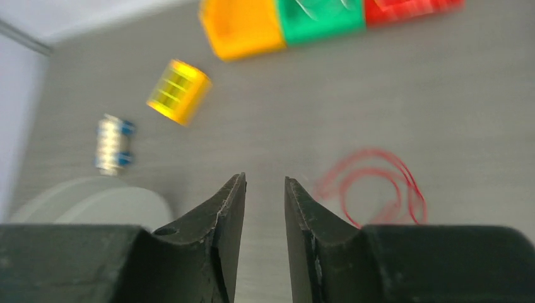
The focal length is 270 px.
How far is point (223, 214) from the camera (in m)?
0.09
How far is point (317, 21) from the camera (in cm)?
40.7
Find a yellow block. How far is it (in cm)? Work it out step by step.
Position in the image: (178, 91)
Edges: (165, 116), (194, 67)
Size in the image = sqrt((194 - 165)**2 + (116 - 67)**2) = 57 px
Actual size ~ 10.3 cm
Distance from the camera = focal length * actual size / size in the image = 270 * 10.3 / 57 = 48.8 cm
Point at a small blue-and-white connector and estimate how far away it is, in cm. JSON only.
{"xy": [113, 144], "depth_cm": 52.3}
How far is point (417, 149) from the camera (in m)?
0.35
